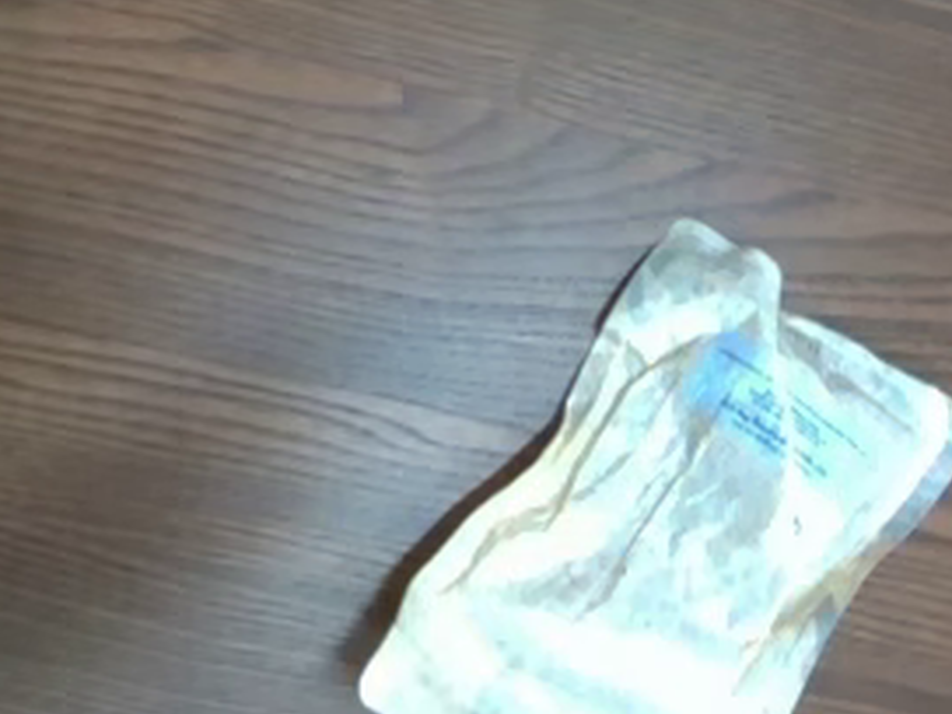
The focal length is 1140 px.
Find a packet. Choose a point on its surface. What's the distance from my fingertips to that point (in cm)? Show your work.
Where the fingertips would meet: at (396, 640), depth ≈ 9.5 cm
Packet: at (617, 621), depth ≈ 41.4 cm
Ahead = object depth − fingertip depth = 41.4 − 9.5 = 31.9 cm
Right of the fingertips ≈ 7.7 cm
Down from the fingertips ≈ 10.6 cm
Straight-line distance = √(ahead² + right² + down²) = √(31.9² + 7.7² + 10.6²) = 34.5 cm
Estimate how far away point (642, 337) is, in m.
0.445
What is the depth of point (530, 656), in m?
0.409
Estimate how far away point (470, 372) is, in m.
0.444
